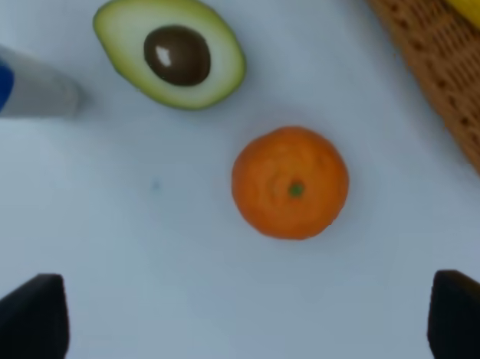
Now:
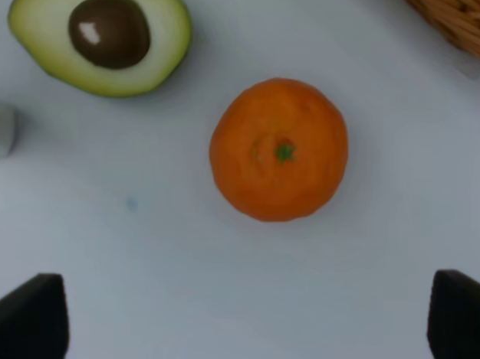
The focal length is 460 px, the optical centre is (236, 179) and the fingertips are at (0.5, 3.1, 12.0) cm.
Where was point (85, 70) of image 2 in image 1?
[149, 78]
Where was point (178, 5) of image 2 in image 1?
[238, 50]
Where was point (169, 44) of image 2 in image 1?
[224, 78]
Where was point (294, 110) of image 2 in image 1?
[311, 161]
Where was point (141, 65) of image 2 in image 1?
[197, 88]
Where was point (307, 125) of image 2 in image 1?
[319, 174]
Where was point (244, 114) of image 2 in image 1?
[270, 150]
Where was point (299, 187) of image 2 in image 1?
[299, 220]
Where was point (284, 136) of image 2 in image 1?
[299, 178]
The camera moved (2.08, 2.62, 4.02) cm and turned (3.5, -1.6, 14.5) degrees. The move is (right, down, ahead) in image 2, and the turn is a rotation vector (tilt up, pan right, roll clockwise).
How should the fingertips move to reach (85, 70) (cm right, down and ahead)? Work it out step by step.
Match in image 1: (149, 78)
Lens distortion: small
With the camera's turn undone = (149, 78) rotated by (-3.5, 1.6, -14.5) degrees = (144, 130)
Parallax in y = 130 - 70 = 60 px
Pixels from centre = 130 - 179 = -49 px
Depth = (focal length × move down - pixels from centre × move ahead) / parallax = (460 × 2.62 - (-49) × 4.02) / 60 = (1205.2 - (-196.98)) / 60 = 1402.18 / 60 = 23.4 cm
Right of the camera = (x - centre x) × depth / focal length = (85 - 236) × 23.4 / 460 = -7.7 cm
Down from the camera = (y - centre y) × depth / focal length = (70 - 179) × 23.4 / 460 = -5.5 cm
From the fingertips = (right, down, depth) - fingertips = (-7.7, -5.5, 23.4) - (0.5, 3.1, 12.0) = (-8.2, -8.6, 11.4) cm
Between the fingers? no
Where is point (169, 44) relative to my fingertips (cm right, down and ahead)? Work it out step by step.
Match in image 1: (224, 78)
Lens distortion: small
With the camera's turn undone = (224, 78) rotated by (-3.5, 1.6, -14.5) degrees = (216, 111)
Parallax in y = 111 - 44 = 67 px
Pixels from centre = 111 - 179 = -68 px
Depth = (focal length × move down - pixels from centre × move ahead) / parallax = (460 × 2.62 - (-68) × 4.02) / 67 = (1205.2 - (-273.36)) / 67 = 1478.56 / 67 = 22.1 cm
Right of the camera = (x - centre x) × depth / focal length = (169 - 236) × 22.1 / 460 = -3.2 cm
Down from the camera = (y - centre y) × depth / focal length = (44 - 179) × 22.1 / 460 = -6.5 cm
From the fingertips = (right, down, depth) - fingertips = (-3.2, -6.5, 22.1) - (0.5, 3.1, 12.0) = (-3.7, -9.6, 10.1) cm
Between the fingers? no
